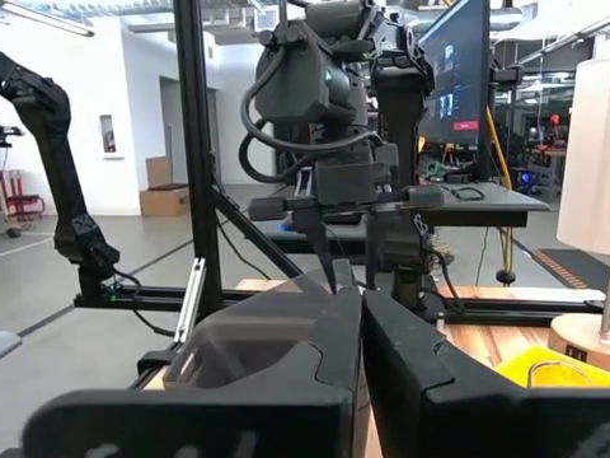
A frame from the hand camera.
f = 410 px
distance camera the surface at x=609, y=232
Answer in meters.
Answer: 0.493 m
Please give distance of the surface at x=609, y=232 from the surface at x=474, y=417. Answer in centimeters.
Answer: 58.0 cm
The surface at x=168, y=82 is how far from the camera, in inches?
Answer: 237.9 in
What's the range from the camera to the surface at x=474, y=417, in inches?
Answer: 1.7 in
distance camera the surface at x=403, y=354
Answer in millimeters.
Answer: 68 mm
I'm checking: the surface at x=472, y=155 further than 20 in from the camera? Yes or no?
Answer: Yes
